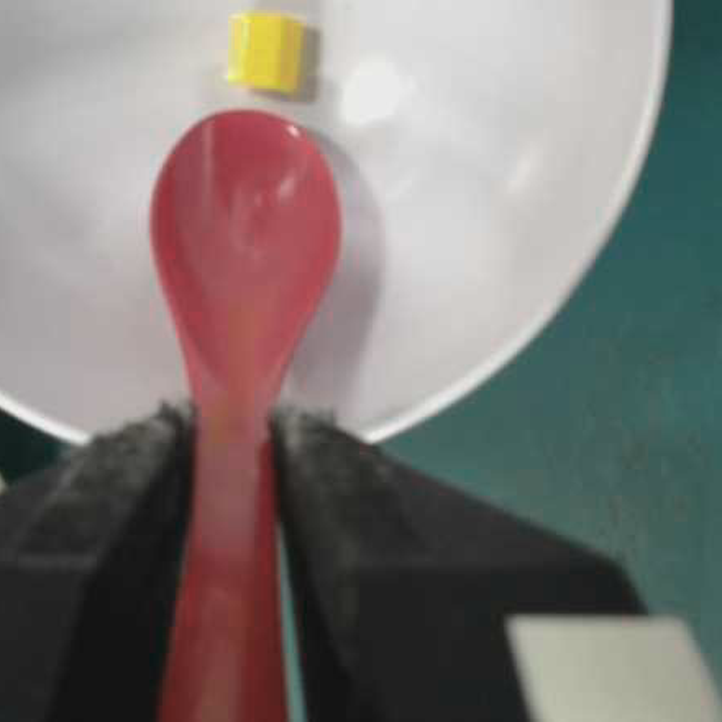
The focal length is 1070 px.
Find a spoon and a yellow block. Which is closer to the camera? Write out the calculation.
Spoon: pixel (219, 283), depth ~ 18.6 cm
Yellow block: pixel (263, 36), depth ~ 21.5 cm
Compare the depths: 18.6 < 21.5
Answer: spoon
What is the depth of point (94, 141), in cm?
23.2
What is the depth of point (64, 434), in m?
0.20
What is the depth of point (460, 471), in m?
0.26
